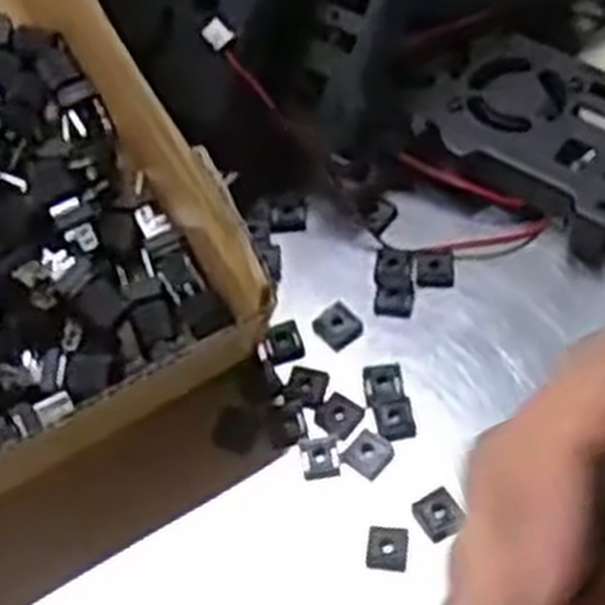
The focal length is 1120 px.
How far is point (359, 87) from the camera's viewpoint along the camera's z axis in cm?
39.8

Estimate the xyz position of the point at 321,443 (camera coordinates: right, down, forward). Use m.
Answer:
(0.006, 0.046, 0.362)

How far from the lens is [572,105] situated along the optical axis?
16.25 inches

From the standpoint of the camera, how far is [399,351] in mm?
381

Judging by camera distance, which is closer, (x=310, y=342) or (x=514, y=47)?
(x=310, y=342)

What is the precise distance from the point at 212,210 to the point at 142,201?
0.043m

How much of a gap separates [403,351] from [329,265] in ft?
0.149

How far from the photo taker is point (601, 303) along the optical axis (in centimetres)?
39.4

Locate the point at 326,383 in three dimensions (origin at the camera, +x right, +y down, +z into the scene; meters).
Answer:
(0.008, 0.027, 0.376)

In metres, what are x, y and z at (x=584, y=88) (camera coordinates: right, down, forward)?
(0.103, -0.078, 0.416)

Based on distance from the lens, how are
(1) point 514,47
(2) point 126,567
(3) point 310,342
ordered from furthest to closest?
(1) point 514,47, (3) point 310,342, (2) point 126,567

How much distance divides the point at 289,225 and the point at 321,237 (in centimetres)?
1.3

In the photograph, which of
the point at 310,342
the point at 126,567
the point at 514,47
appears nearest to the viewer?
the point at 126,567

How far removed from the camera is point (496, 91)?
16.47 inches

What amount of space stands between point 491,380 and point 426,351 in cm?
2.4

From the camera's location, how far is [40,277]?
1.169ft

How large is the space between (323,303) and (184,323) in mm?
53

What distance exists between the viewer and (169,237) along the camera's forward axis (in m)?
0.387

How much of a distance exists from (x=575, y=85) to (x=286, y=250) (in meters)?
0.122

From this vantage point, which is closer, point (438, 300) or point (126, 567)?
point (126, 567)

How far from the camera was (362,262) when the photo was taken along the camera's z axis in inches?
15.84

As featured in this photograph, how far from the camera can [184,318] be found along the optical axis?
36.9cm
